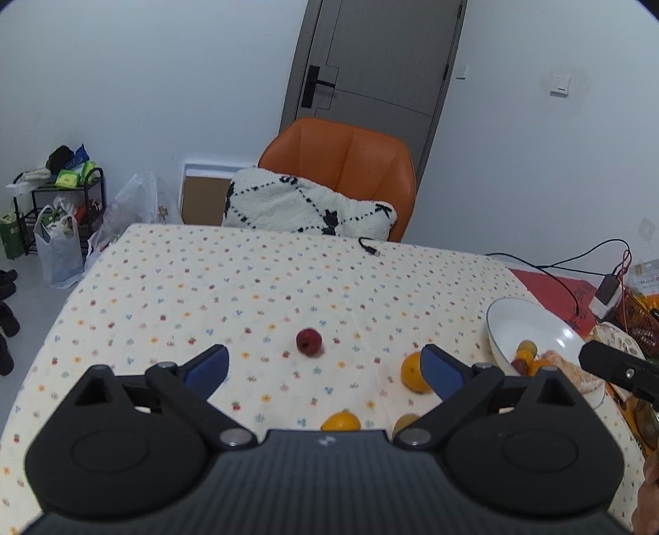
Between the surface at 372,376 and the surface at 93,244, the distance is 1660 mm.
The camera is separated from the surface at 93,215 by 1355 mm.
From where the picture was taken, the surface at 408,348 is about 322 mm away.
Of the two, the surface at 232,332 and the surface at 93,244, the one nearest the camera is the surface at 232,332.
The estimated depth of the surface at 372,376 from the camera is 280 mm.
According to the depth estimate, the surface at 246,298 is 337 mm from the camera.
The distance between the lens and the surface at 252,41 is 1196 mm.
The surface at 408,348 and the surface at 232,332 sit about 188 mm from each other.
